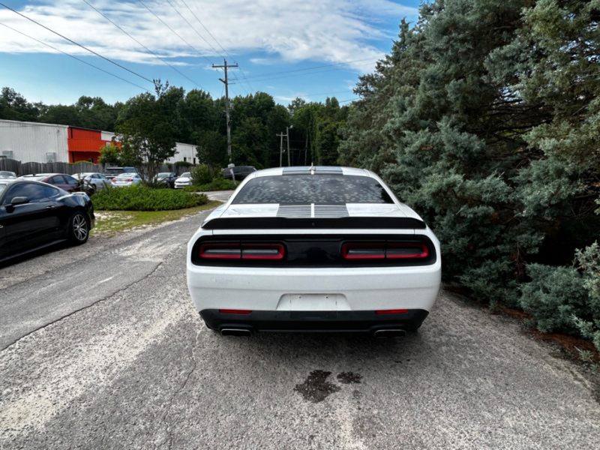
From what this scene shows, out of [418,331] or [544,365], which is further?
[418,331]

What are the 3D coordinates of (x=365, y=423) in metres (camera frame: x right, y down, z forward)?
(0.40, 1.22, 2.34)

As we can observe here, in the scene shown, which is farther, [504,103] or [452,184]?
[504,103]

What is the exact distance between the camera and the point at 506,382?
278 centimetres

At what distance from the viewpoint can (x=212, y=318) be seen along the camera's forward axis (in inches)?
111

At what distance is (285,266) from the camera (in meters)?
2.72

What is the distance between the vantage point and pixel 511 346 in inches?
133

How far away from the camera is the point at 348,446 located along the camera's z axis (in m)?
2.15

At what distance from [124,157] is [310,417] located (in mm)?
18923

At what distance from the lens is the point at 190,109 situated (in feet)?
245

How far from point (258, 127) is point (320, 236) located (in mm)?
76066

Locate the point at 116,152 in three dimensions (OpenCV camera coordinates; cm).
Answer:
(-949, -375, 1972)

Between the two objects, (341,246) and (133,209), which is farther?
(133,209)

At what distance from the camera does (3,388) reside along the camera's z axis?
8.97 ft

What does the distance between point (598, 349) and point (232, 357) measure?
280 centimetres

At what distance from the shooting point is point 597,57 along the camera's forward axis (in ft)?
12.4

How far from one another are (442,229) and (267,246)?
322 cm

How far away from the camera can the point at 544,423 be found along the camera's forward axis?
2.33m

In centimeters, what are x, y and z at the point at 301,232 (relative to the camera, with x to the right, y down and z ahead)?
(1, 5, 273)

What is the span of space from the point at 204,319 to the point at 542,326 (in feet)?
10.1

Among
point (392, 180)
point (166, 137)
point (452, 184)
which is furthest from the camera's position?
point (166, 137)

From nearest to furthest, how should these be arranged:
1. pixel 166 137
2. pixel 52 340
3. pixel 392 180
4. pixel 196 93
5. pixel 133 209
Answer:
pixel 52 340, pixel 392 180, pixel 133 209, pixel 166 137, pixel 196 93

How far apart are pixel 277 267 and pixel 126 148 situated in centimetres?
1837
